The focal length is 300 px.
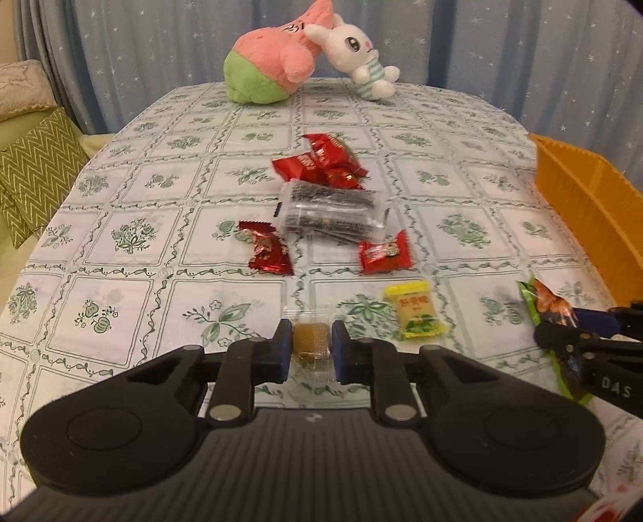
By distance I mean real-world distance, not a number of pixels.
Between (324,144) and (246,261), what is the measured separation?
156 mm

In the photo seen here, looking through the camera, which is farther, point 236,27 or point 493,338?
point 236,27

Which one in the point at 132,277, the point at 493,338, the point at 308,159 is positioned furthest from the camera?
the point at 308,159

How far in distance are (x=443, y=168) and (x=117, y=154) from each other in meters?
0.45

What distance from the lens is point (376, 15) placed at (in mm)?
589

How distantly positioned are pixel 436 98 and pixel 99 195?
25.78 inches

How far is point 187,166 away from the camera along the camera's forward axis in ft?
1.06

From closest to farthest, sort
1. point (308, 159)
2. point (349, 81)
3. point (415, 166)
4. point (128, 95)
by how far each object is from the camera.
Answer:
point (308, 159) → point (415, 166) → point (349, 81) → point (128, 95)

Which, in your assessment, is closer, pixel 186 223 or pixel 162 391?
pixel 162 391

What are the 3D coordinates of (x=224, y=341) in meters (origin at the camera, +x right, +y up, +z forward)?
(-0.056, -0.055, 0.178)

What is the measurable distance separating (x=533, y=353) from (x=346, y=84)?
2.035ft

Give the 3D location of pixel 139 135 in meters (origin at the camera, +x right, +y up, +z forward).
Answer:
(-0.276, 0.189, 0.393)

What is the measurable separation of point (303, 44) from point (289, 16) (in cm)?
36.7

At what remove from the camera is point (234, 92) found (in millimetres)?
449

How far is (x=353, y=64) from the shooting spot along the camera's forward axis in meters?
0.44

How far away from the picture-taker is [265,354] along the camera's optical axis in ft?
0.32

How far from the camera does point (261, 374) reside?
0.09 metres

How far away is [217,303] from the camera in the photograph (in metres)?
0.20

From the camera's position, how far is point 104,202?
0.28 m

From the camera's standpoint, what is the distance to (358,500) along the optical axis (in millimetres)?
37

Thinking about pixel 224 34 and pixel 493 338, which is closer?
pixel 493 338

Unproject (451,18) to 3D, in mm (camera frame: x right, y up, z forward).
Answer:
(374, 641, 561)

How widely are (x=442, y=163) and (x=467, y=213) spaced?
0.322 ft
